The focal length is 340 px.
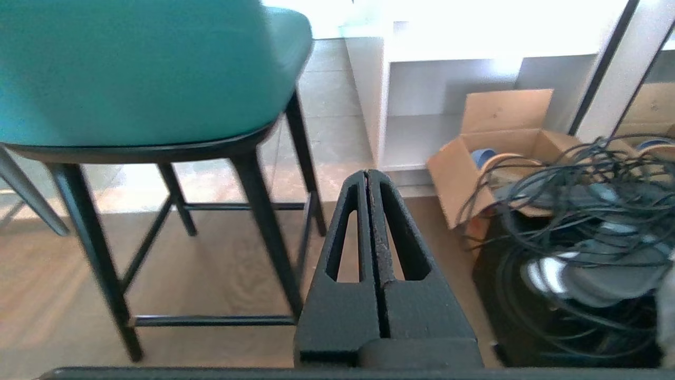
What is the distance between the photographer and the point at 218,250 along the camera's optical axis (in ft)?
3.144

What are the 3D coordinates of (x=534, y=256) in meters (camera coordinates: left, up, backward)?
(-0.317, -0.104, -0.544)

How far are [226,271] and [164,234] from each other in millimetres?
264

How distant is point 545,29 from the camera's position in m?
0.922

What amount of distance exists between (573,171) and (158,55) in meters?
0.708

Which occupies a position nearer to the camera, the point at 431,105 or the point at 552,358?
the point at 552,358

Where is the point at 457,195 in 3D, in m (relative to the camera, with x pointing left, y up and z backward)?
(-0.286, -0.008, -0.818)

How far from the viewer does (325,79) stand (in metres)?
1.857

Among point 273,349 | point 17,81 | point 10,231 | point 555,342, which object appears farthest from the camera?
point 10,231

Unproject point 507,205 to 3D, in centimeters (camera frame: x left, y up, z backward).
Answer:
(-29.6, -2.2, -59.4)

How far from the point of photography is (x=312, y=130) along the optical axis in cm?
144.3

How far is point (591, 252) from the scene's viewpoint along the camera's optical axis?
0.499 meters

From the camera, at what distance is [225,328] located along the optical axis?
2.553 ft

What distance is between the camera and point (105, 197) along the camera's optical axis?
1145mm

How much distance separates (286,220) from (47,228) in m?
0.744

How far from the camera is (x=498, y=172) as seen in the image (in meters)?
0.915

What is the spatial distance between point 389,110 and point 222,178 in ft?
2.152

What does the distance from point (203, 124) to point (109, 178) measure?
1118 mm

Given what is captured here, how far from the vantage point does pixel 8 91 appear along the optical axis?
12.34 inches

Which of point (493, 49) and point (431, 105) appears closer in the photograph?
point (493, 49)

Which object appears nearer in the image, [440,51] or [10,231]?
[440,51]

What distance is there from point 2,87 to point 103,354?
664mm

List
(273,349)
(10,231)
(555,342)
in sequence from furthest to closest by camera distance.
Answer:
(10,231), (273,349), (555,342)
